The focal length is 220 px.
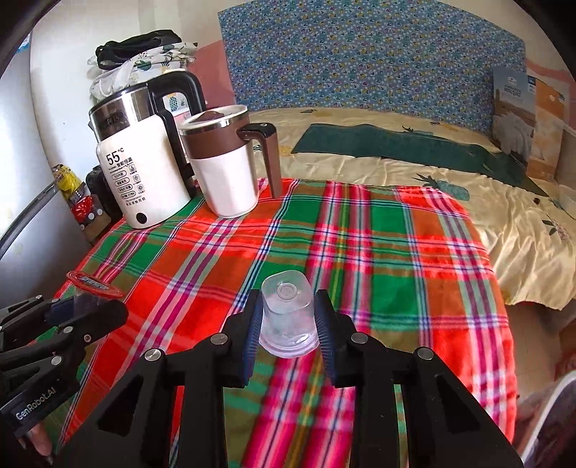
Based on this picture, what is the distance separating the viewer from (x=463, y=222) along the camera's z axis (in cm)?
22.9

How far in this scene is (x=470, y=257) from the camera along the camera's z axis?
0.186 meters

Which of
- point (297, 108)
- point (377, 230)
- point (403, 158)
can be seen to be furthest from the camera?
point (297, 108)

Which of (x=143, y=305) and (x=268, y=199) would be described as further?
(x=268, y=199)

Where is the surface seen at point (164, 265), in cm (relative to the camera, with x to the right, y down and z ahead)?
(-14.4, 2.8, 23.4)

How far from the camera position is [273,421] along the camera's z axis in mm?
112

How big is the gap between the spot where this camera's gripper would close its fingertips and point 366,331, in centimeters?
7.4

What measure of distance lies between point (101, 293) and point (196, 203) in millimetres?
251

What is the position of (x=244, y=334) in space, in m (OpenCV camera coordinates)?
(-0.016, 0.036, 0.081)

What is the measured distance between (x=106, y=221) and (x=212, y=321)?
3.545 ft

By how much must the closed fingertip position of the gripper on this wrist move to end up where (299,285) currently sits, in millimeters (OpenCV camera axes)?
(6, -14, -16)

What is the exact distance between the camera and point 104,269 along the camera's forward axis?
0.784ft

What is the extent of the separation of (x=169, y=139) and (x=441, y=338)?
407 millimetres

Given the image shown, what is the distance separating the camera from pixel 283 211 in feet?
0.933

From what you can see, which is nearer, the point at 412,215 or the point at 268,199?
the point at 412,215

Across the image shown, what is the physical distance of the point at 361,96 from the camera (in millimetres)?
1006

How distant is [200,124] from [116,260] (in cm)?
22.2

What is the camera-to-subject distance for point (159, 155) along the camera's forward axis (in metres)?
0.267

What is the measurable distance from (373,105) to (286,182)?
1.082 m

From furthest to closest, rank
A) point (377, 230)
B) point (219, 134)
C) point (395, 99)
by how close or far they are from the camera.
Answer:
point (395, 99) → point (377, 230) → point (219, 134)

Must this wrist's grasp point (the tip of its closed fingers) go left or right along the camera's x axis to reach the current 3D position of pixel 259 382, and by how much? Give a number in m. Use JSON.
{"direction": "left", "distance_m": 0.020}

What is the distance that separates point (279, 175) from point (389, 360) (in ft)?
0.757

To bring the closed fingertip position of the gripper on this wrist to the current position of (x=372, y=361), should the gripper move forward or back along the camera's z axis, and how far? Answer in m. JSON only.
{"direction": "back", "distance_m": 0.066}

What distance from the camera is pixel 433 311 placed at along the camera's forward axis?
0.154 meters

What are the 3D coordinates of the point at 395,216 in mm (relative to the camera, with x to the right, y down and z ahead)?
(135, -31, 250)

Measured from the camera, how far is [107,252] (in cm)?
26.7

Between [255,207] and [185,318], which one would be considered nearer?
[185,318]
